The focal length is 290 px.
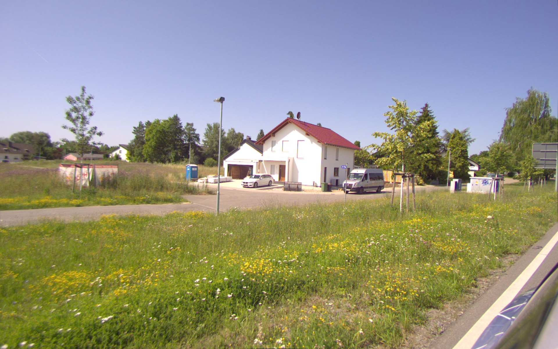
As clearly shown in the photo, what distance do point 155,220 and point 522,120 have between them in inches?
2454

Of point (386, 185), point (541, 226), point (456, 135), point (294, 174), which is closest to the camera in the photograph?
point (541, 226)

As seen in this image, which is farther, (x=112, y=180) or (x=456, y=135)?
(x=456, y=135)

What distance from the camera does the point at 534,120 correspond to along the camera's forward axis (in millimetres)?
49925

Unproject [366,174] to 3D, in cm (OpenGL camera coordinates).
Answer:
(954, -32, -3027)

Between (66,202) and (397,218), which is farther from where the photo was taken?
(66,202)

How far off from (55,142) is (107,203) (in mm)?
4325

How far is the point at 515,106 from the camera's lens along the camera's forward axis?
5104cm

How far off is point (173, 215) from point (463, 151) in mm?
67711

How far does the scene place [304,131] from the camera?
117ft

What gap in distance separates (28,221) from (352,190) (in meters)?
27.9

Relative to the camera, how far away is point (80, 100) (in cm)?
1555

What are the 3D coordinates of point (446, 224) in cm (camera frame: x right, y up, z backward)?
(425, -127, -717)

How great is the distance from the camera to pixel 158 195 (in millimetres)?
17483

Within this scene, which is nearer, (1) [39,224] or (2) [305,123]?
(1) [39,224]

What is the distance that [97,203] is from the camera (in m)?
14.1

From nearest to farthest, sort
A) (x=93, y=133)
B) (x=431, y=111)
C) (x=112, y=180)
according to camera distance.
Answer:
(x=93, y=133) < (x=112, y=180) < (x=431, y=111)

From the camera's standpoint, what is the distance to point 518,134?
5049 cm

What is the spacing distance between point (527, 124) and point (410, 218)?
58449 mm

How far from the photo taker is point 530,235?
713cm

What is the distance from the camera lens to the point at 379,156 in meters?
10.9

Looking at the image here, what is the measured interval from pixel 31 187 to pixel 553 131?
67.2 meters

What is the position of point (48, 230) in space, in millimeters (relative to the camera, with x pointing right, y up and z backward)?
(-6532, -1641, -8299)
